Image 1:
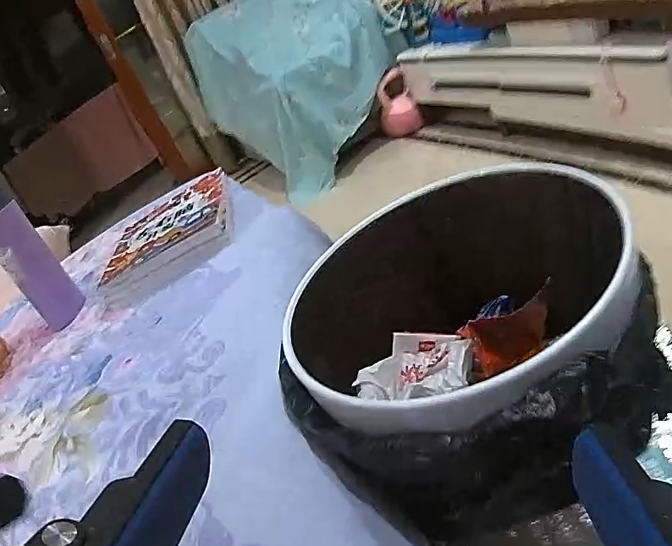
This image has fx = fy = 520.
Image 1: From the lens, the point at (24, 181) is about 3.48 meters away.
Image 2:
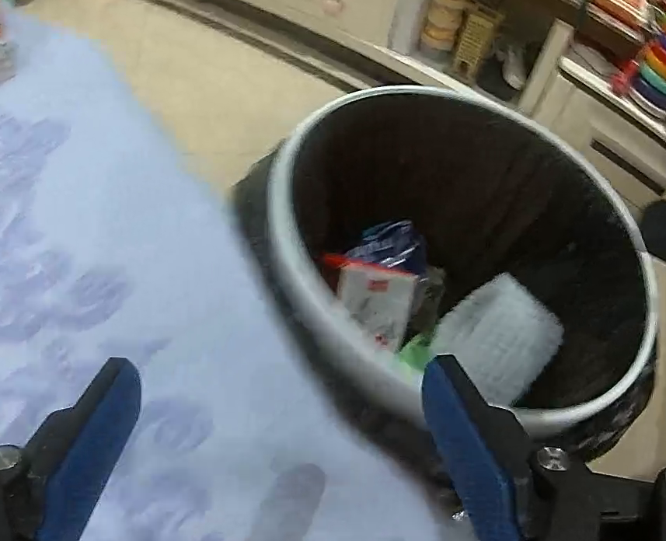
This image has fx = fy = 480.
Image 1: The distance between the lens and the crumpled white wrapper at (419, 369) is 0.30 meters.
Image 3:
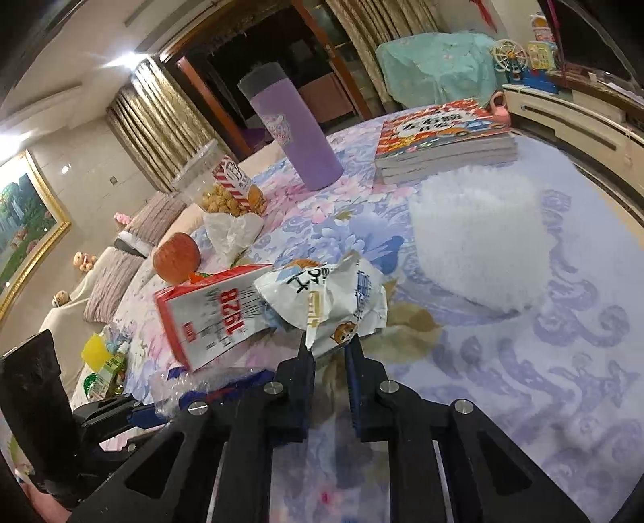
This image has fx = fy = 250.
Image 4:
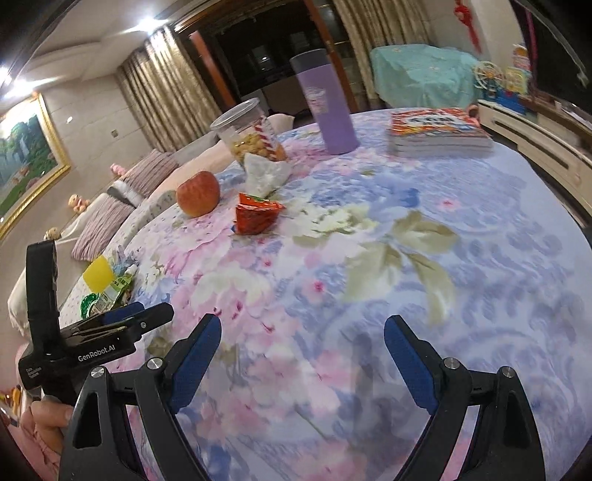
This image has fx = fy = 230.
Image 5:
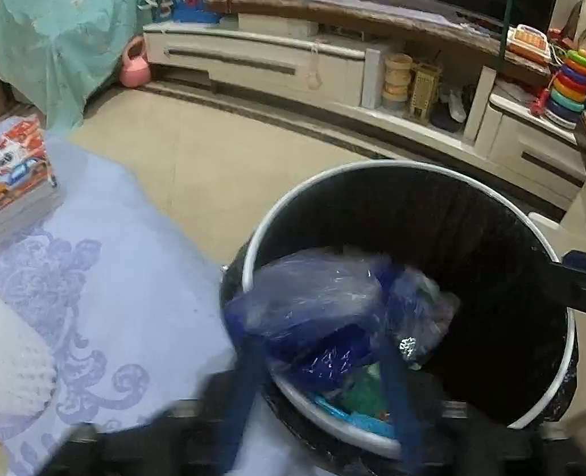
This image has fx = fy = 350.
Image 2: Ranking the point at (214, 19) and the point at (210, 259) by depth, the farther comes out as the point at (214, 19).
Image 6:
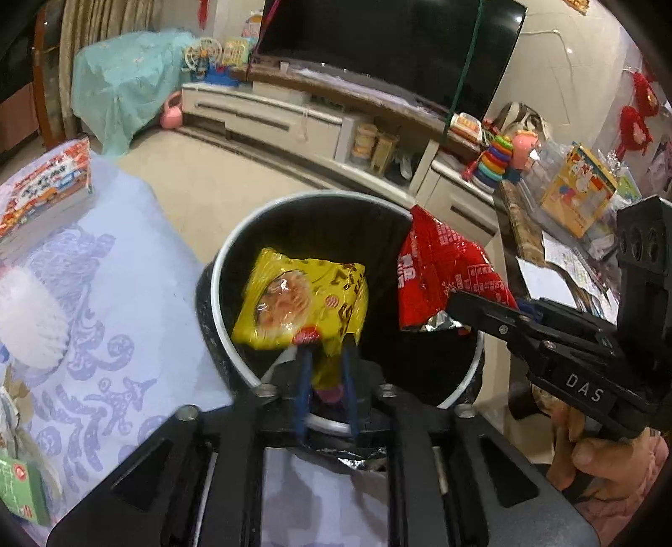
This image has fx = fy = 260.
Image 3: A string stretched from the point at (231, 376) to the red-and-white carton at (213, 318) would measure 0.04 meters.
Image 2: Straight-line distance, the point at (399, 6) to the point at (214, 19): 0.60 meters.
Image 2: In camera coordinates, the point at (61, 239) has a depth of 0.18 meters.
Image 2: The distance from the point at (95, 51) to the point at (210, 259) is 0.20 meters.
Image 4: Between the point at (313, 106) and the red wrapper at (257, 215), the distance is 0.23 meters.
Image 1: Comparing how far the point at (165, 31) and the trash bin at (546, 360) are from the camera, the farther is the point at (165, 31).
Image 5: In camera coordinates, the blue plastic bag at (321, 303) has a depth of 0.14 meters.
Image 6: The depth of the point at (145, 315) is 0.14 meters.
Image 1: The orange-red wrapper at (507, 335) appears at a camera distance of 0.28 meters.
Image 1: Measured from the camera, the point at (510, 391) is 0.19 meters away.
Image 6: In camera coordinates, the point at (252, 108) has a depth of 1.08 meters.
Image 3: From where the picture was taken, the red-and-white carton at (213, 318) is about 0.14 meters away.
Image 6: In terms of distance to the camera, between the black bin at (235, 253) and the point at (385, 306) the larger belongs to the point at (385, 306).
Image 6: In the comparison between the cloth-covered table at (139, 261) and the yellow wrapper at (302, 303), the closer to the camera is the yellow wrapper.
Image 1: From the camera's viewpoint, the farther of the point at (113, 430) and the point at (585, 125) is the point at (585, 125).
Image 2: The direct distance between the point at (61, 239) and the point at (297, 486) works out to 0.14 meters.
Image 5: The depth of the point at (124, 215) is 0.25 meters.
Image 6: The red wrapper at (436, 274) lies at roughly 0.14 meters from the camera.
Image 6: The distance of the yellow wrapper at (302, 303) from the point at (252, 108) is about 1.34 meters.
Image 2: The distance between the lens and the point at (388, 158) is 0.29 meters.
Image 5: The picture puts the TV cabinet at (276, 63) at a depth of 1.18 meters.
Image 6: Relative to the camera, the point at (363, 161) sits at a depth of 1.09 meters.
